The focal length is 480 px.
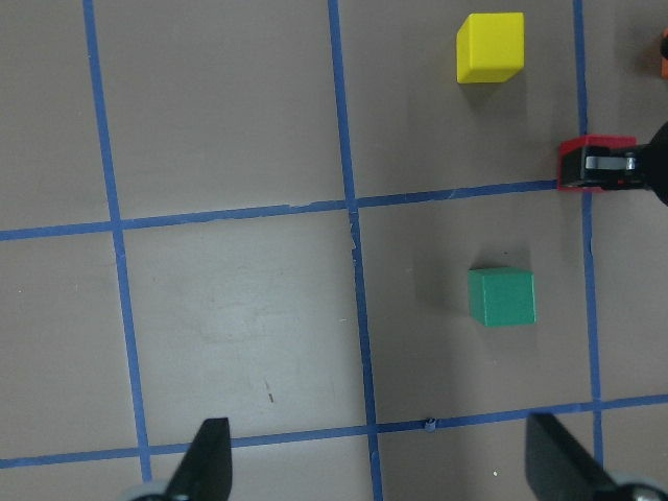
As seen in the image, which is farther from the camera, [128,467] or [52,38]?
[128,467]

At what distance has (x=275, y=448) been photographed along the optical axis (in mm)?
508

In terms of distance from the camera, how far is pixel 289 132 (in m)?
0.483

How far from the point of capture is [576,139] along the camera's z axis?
465 mm

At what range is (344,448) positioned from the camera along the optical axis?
51.0 centimetres

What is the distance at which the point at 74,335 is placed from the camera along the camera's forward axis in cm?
49.4

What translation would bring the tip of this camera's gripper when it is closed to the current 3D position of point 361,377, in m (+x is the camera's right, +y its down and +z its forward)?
(0.013, 0.073, 0.344)

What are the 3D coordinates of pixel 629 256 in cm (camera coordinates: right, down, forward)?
(30.3, 0.4, 50.0)

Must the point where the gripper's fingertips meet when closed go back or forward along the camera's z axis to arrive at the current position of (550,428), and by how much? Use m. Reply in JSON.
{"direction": "back", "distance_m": 0.029}

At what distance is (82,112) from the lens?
47.7 centimetres

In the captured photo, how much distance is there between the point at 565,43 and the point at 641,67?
3.23 inches

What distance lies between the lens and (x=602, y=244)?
1.636 feet

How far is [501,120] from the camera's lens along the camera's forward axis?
0.487 meters

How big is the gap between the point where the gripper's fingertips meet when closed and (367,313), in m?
0.339

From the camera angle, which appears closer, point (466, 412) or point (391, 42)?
point (391, 42)

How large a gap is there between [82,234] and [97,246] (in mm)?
19

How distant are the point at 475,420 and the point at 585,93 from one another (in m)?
0.353

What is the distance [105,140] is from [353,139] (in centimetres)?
24.6

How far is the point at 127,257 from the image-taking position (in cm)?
48.9

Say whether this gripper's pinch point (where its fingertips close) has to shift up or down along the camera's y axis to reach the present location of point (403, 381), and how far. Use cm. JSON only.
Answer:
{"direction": "down", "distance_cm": 7.7}

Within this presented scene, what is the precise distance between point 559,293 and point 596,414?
137 mm

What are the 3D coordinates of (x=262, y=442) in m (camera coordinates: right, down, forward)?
(-0.078, 0.199, 0.507)

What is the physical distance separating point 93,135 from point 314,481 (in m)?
0.421

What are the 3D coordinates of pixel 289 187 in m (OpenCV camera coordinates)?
(-0.047, -0.066, 0.487)

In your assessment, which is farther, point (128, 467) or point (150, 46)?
point (128, 467)
